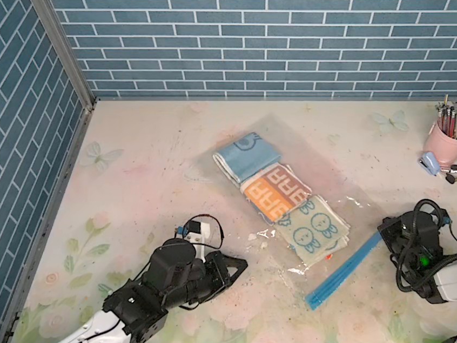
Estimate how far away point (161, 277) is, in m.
0.620
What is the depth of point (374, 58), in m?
1.153
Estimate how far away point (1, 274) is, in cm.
85.5
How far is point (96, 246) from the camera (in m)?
0.926
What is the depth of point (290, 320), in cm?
82.9
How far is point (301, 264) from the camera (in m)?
0.879
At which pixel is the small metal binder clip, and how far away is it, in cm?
(455, 169), 106.1 cm
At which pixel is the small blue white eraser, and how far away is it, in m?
(428, 160), 1.051 m
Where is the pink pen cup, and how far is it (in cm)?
(448, 139), 101.1 cm
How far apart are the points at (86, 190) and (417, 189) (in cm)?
86.4
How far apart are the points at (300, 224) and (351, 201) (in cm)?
15.4
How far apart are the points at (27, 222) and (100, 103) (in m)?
0.424
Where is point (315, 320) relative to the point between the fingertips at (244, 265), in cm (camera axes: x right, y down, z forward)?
14.5, 12.0, 1.9
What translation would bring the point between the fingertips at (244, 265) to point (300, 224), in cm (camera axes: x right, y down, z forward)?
12.6, -5.4, 13.5
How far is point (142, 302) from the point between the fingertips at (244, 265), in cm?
23.8
